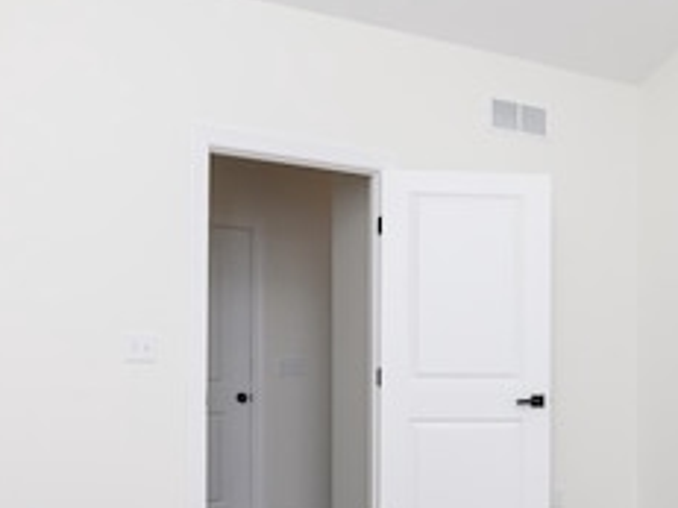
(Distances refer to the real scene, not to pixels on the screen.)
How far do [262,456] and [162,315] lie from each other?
2.75m

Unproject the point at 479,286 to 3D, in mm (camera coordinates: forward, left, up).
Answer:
(4964, -746, -171)

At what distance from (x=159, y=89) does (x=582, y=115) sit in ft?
7.99

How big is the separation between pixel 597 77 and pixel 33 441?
3.68 meters

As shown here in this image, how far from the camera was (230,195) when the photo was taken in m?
7.14

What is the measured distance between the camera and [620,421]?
548 centimetres

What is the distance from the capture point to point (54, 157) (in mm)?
4399

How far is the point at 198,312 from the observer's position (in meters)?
4.52

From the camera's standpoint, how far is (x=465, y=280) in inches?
196

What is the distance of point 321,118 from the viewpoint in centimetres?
495

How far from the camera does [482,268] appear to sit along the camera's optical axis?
4.98m

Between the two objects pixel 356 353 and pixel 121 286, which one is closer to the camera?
pixel 121 286

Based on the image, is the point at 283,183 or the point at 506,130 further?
the point at 283,183

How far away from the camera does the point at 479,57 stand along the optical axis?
5398 millimetres

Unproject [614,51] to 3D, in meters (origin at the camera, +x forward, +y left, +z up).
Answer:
(5.50, -1.60, 1.15)

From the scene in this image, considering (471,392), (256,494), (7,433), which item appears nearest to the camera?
(7,433)

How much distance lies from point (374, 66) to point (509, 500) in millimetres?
2350

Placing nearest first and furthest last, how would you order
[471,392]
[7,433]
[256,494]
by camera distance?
[7,433] → [471,392] → [256,494]

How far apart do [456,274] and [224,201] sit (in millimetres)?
2603

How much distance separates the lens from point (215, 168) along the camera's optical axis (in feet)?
23.2

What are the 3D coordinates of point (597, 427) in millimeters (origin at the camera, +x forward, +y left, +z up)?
(5408, -1528, -1016)

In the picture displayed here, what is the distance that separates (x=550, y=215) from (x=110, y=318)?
232 centimetres
